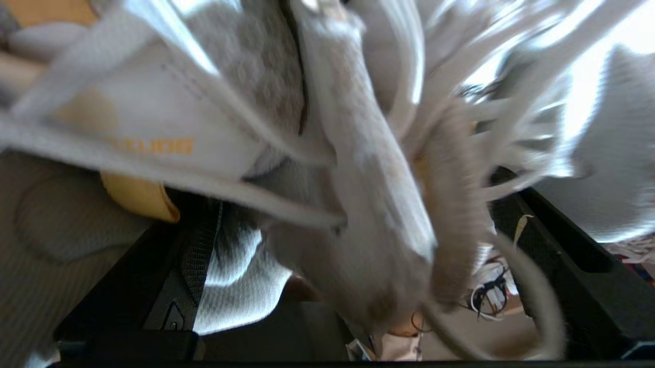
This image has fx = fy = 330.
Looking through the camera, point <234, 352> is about 39 cm away.
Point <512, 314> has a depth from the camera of 106 cm.
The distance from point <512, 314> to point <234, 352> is 100 cm.
